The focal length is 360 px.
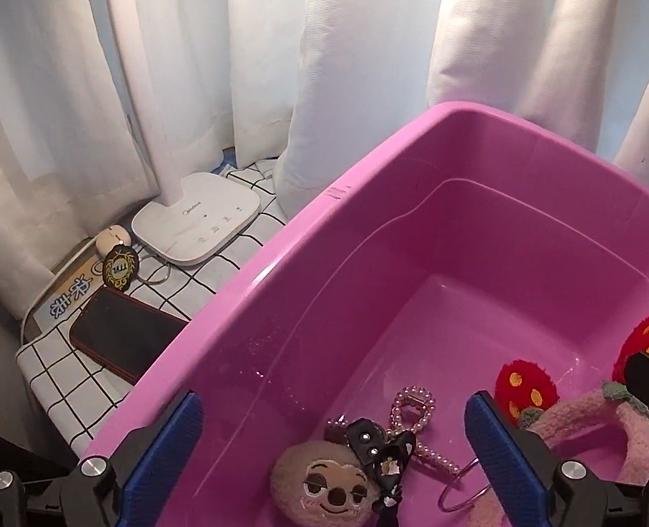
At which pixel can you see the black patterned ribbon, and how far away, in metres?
(394, 514), 0.199 metres

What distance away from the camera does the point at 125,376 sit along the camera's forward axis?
29.6 cm

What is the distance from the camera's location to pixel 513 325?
32.7cm

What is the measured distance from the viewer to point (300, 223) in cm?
15.6

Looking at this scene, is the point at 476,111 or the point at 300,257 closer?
the point at 300,257

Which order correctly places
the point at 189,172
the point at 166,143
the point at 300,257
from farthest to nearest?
the point at 189,172 → the point at 166,143 → the point at 300,257

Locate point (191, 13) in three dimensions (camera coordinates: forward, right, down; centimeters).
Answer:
(35.6, -16.8, -31.9)

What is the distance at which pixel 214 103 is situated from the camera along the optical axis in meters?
0.465

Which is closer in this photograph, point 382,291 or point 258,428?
point 258,428

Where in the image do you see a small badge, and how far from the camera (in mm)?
(120, 267), 380 mm

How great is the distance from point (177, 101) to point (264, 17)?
0.151 m

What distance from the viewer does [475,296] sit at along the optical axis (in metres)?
0.345

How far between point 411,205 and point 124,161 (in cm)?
33.6

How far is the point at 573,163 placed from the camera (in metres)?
0.221

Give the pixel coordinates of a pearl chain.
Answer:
(415, 420)

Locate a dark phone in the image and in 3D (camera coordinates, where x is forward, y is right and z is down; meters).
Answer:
[128,337], at (0.324, -0.200, 0.071)

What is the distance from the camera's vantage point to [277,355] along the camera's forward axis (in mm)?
164

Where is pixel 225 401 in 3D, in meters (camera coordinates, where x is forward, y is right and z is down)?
(0.138, -0.041, 0.056)

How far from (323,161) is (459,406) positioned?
253 mm

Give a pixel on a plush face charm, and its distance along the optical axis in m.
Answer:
(323, 497), 0.196 m

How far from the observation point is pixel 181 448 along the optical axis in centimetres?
8.9

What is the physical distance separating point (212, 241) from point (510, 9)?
0.363 metres

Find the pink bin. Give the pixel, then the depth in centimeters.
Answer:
(453, 148), 26.0 centimeters
